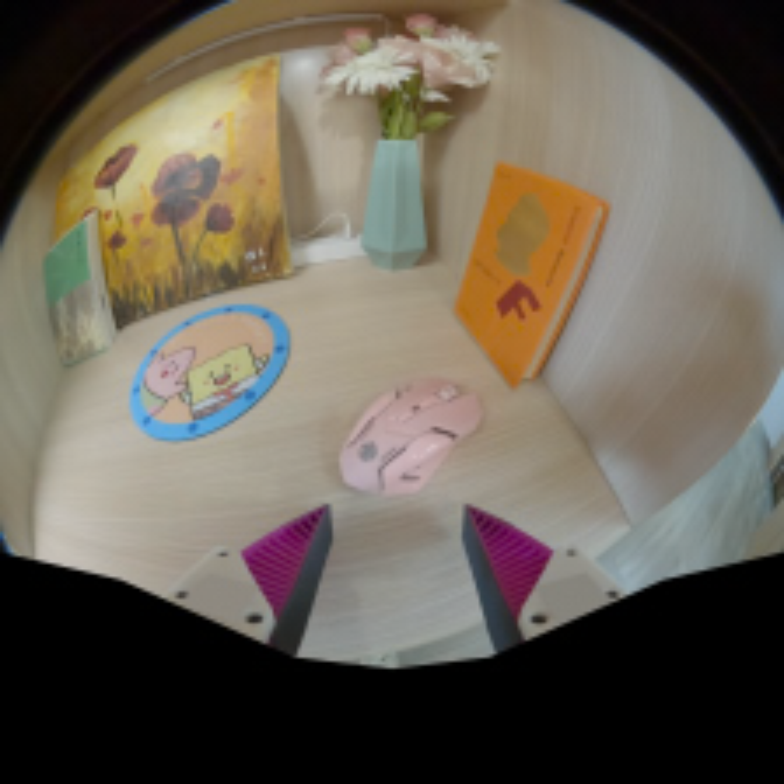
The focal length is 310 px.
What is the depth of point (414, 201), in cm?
34.9
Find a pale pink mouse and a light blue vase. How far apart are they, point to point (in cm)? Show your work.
Pale pink mouse: pixel (407, 435), depth ≈ 20.1 cm
Light blue vase: pixel (397, 194), depth ≈ 33.4 cm
Offset across the image ≈ 28.1 cm
Depth offset = 33.4 - 20.1 = 13.3 cm
Distance = √(offset across the image² + depth offset²) = √(28.1² + 13.3²) = 31.1 cm
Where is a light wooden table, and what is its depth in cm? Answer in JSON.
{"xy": [316, 474], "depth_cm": 21.9}
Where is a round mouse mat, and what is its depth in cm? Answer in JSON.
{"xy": [211, 369], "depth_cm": 28.8}
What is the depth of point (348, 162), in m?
0.396
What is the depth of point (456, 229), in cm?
38.7
